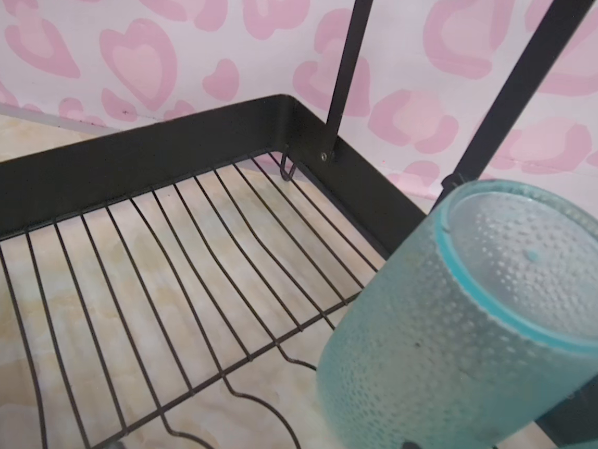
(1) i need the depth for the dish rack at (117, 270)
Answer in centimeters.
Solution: Somewhere near 23.0 centimeters.
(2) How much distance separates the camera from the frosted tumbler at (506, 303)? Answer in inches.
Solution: Around 3.5 inches.
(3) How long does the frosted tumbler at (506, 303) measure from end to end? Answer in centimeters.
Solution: It measures roughly 12.6 centimeters.
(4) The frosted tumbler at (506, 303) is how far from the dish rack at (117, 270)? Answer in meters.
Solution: 0.211 meters
